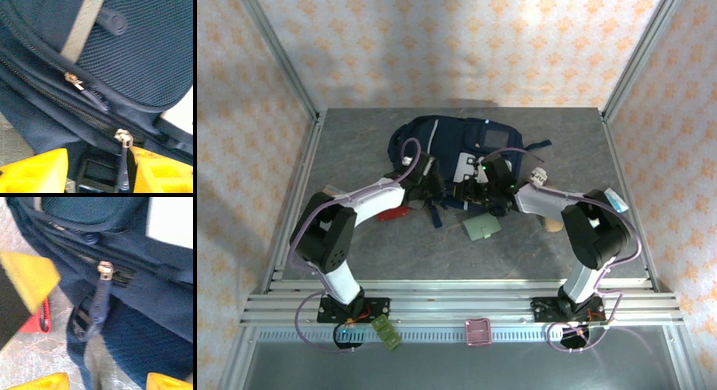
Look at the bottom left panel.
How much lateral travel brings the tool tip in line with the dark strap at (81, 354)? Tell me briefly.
Maybe 2 centimeters to the left.
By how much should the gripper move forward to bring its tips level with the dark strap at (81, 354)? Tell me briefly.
8 centimeters along the approach axis.
